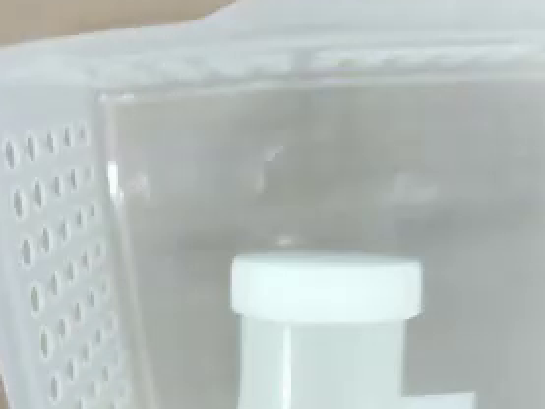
Q: Depth estimate for pixel <101, 347>, please.
A: 20.8 cm.
Q: How far apart, point to point, are pixel <122, 12> and pixel <425, 185>?
A: Around 10.9 cm.
Q: Out of pixel <122, 12> and pixel <209, 65>, which one is the farther away?
A: My answer is pixel <122, 12>.
Q: Work out how far pixel <101, 347> is from pixel <63, 142>.
A: roughly 6.2 cm
Q: Estimate depth: pixel <528, 207>.
A: 22.0 cm, roughly.
Q: Measure the straight-line distance from pixel <209, 65> to pixel <10, 22>.
A: Around 7.9 cm.
